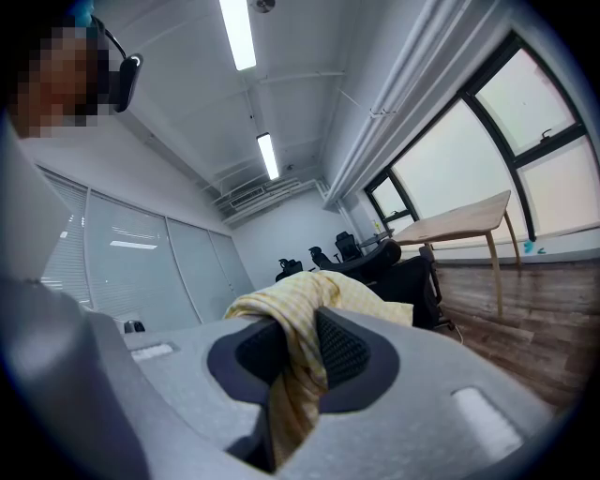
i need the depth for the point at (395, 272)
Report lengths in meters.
Approximately 0.56 metres.
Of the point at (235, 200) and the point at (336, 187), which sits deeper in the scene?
That would be the point at (235, 200).
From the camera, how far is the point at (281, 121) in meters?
2.41 metres or so.
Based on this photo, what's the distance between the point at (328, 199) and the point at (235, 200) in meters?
I get 2.69 metres.
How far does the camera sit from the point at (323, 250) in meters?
Close to 4.30 metres.
